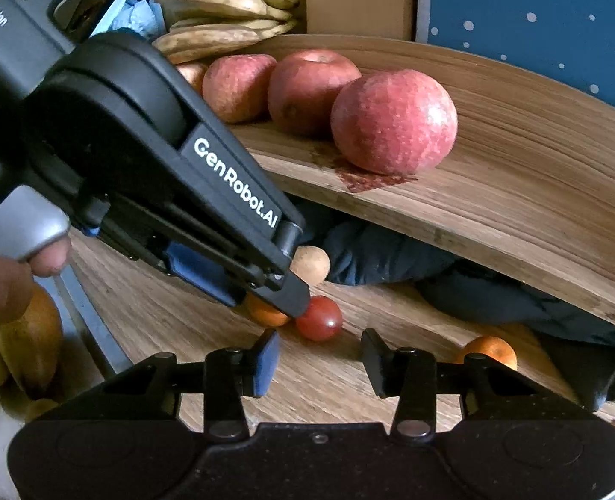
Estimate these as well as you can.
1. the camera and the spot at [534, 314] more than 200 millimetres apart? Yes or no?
no
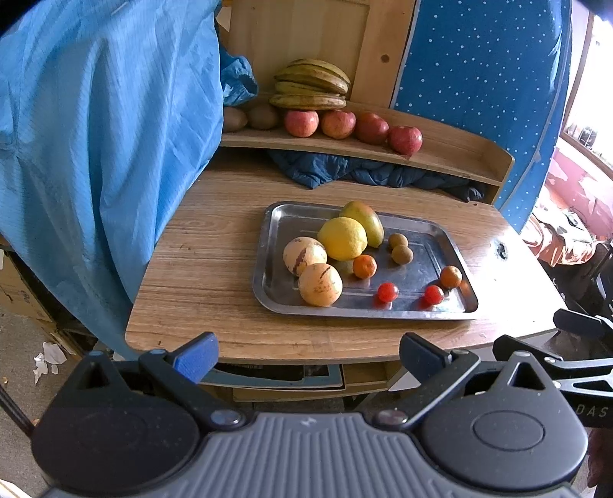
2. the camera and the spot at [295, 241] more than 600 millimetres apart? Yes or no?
no
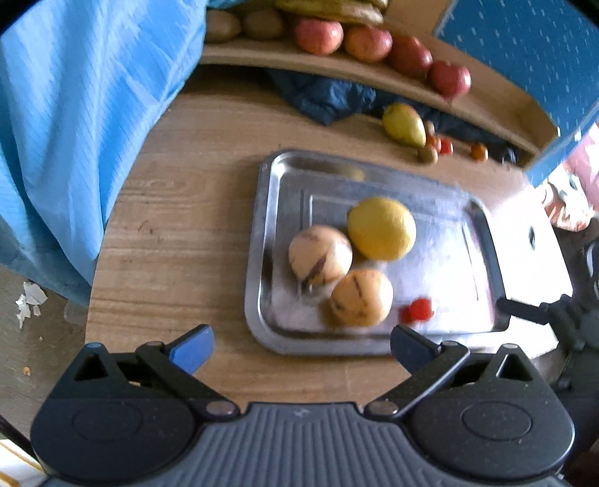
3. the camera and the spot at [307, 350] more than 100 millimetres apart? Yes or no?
yes
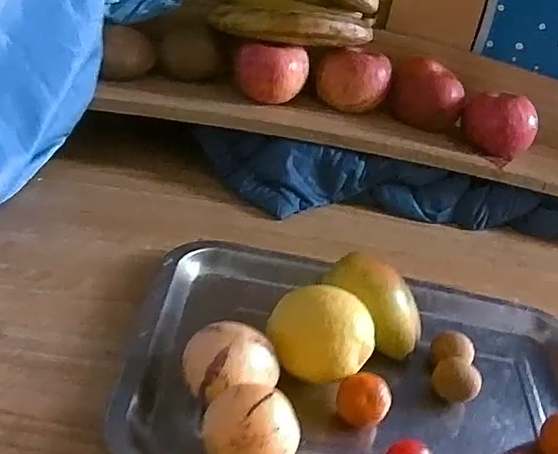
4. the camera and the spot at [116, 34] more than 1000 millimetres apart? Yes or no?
no
